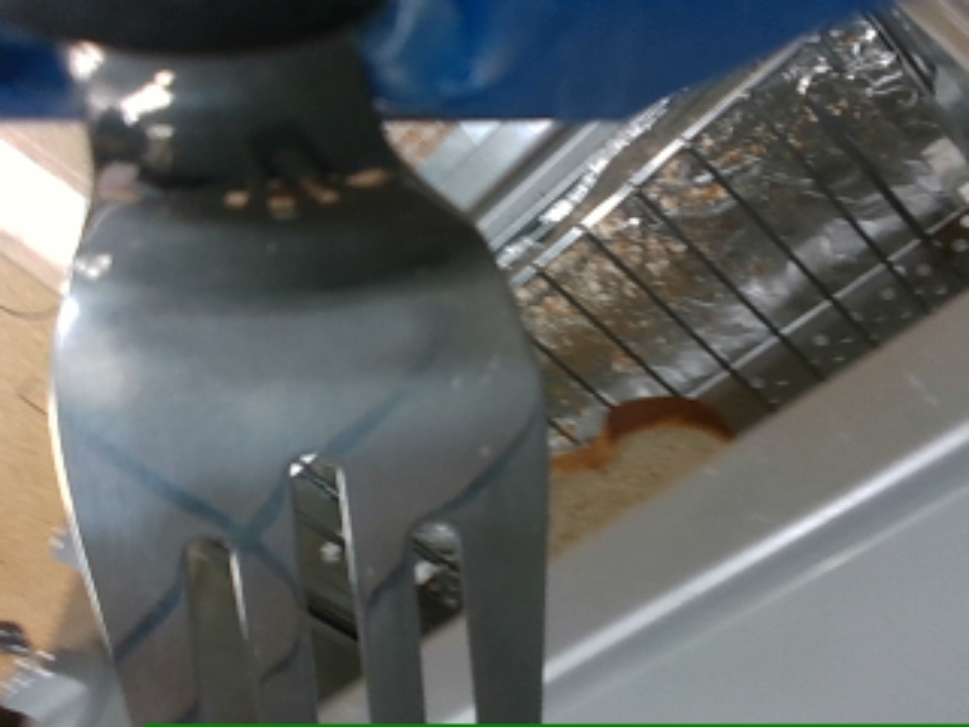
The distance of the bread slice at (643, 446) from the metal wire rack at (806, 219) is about 106 mm.
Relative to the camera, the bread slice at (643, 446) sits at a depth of 287 mm.
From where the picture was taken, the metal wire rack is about 326 mm away.
